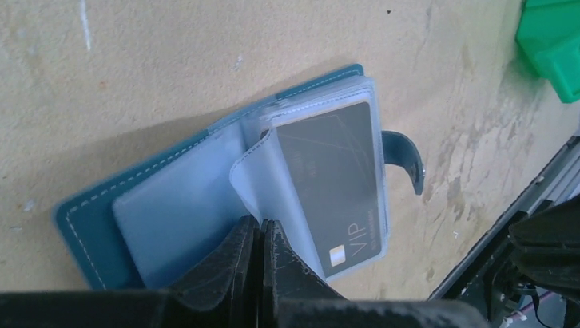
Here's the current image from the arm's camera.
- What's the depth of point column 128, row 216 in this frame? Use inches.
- 4.7 in
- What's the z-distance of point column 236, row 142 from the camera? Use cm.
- 14.4 cm
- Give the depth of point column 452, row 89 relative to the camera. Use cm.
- 26.9 cm
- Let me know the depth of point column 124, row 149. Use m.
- 0.121 m
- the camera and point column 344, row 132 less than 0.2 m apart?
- Yep
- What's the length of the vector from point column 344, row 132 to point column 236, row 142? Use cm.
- 4.9 cm
